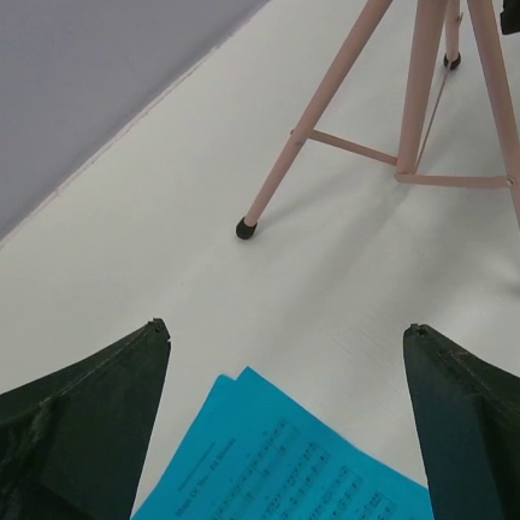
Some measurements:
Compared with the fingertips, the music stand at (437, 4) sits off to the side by 3.5 in right.
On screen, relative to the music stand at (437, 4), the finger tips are lower.
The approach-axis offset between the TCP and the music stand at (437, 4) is 9.4 in.
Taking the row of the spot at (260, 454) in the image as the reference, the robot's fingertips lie above it.
